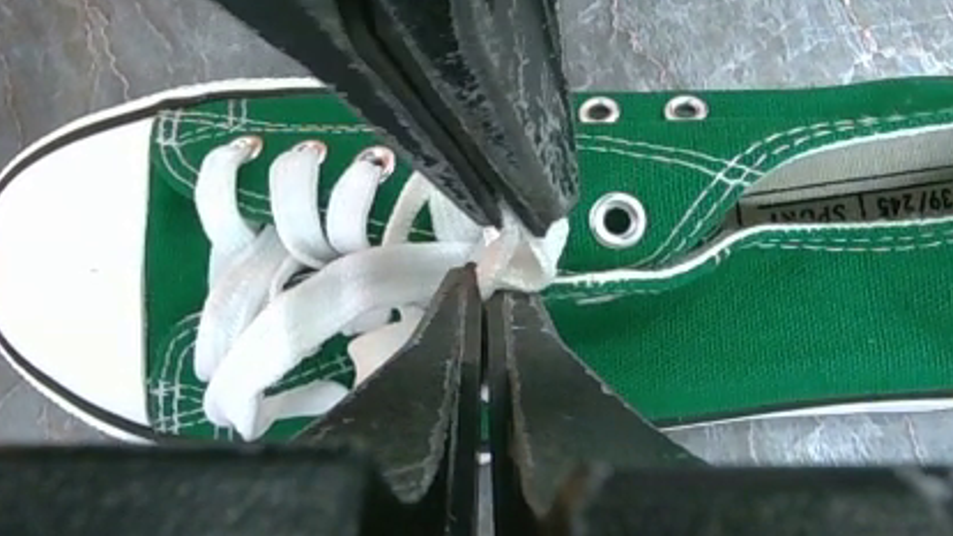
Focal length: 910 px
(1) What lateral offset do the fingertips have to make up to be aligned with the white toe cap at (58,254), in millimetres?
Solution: Close to 98 millimetres to the left.
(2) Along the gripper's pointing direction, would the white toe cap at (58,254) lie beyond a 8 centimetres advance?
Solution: No
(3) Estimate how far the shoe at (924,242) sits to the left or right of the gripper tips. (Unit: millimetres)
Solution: 76 millimetres to the right, approximately.
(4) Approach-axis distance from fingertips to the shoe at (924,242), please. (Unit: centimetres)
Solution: Estimated 1.0 centimetres.
